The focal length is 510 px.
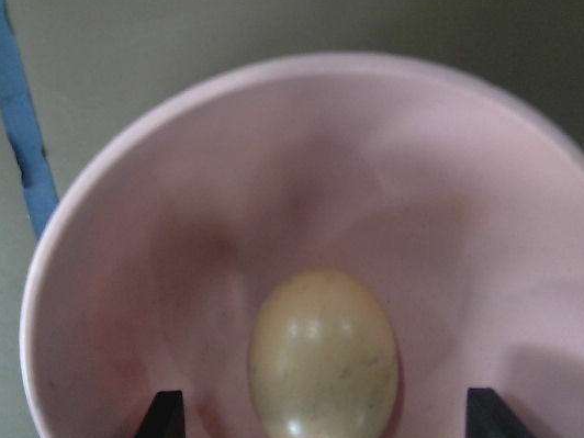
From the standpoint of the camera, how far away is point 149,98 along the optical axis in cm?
14.8

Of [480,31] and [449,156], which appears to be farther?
[480,31]

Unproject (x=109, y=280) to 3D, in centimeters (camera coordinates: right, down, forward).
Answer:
(-4.5, 1.5, 12.6)

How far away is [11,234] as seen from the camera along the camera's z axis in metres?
0.159

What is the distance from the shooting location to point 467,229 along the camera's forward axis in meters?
0.139

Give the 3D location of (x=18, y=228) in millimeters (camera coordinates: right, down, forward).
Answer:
(-86, 3, 159)

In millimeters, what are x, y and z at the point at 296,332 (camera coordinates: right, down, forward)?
(1, 30, 135)

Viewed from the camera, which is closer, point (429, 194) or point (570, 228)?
point (570, 228)

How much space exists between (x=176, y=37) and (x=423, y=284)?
10.3cm

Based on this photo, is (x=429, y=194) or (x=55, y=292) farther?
(x=429, y=194)

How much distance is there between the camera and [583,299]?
4.64 inches

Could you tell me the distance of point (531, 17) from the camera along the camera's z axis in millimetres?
143

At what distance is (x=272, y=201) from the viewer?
0.486 feet

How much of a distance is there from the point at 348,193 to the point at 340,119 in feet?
0.109

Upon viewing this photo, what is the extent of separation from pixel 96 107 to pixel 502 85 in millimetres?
119

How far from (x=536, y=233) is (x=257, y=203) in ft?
0.240

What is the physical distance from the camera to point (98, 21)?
0.467 ft

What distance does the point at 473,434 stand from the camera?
0.144m

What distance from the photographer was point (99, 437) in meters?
0.125

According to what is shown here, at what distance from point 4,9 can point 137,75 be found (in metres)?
0.041

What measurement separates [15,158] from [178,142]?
0.074 m
